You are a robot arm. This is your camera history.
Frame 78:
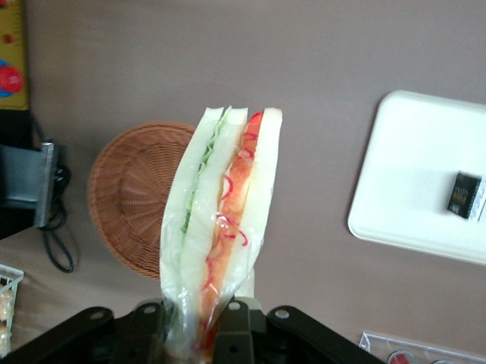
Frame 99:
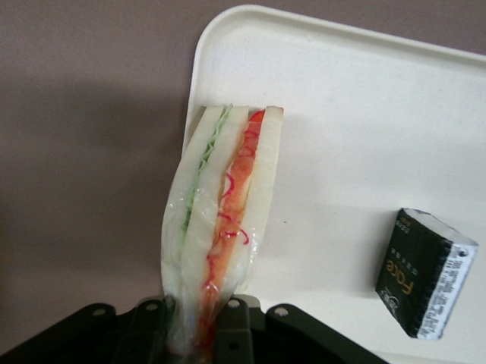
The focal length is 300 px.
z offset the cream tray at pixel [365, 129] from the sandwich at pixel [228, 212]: 0.081 m
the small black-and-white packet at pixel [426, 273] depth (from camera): 0.188 m
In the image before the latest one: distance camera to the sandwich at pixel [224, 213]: 0.130 m
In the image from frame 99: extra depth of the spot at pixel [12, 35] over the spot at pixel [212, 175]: 0.051 m
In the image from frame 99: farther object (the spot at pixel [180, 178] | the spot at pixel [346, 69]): the spot at pixel [346, 69]
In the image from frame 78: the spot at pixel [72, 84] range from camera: 0.543 m
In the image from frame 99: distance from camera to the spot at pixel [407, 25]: 0.193 m
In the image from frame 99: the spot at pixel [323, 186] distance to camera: 0.221 m
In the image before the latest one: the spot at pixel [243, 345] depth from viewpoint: 0.087 m
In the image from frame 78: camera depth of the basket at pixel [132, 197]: 0.568 m
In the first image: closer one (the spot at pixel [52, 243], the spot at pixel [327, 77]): the spot at pixel [327, 77]
